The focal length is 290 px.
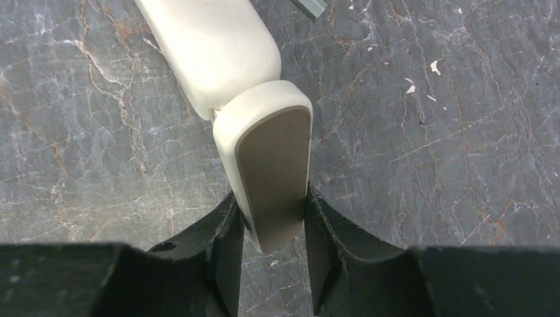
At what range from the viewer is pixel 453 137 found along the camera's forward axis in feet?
0.70

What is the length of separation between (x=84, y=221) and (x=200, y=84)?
0.16m

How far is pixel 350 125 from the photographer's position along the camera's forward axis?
0.661 ft

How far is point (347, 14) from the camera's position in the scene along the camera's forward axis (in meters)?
0.20

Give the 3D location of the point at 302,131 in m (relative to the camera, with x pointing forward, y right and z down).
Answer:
(0.087, 0.007, -0.008)

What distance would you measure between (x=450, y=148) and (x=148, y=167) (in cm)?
21.5

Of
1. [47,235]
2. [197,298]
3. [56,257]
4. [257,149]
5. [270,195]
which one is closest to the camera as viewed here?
[56,257]

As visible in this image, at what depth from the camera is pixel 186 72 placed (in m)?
0.08

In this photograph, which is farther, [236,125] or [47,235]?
[47,235]

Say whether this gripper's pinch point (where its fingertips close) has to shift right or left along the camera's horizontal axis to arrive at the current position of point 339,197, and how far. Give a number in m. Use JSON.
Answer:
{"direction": "right", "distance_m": 0.044}

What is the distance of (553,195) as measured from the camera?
0.23m

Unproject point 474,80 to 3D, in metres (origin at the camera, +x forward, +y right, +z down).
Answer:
(0.213, 0.148, -0.059)

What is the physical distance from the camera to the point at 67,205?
178 millimetres

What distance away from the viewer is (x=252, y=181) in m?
0.09

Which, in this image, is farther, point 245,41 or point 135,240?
point 135,240

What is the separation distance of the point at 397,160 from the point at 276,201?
0.431 ft

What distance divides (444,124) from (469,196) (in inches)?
2.32

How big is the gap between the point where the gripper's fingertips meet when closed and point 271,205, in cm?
3.8

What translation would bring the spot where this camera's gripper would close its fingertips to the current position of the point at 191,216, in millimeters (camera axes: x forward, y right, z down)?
(39, -56, 21)

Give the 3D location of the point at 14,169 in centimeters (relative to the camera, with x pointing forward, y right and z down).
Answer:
(17.3, -16.1, 0.6)

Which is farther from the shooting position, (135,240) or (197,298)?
(135,240)

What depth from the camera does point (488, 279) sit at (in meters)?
0.03

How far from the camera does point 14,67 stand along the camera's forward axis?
171 millimetres

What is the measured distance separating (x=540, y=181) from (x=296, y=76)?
21.1cm

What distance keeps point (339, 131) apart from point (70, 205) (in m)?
0.18

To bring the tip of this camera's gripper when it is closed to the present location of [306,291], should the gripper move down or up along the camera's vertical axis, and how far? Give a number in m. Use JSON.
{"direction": "down", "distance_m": 0.077}

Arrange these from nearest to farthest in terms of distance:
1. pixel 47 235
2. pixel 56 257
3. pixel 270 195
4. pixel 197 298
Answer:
pixel 56 257
pixel 197 298
pixel 270 195
pixel 47 235
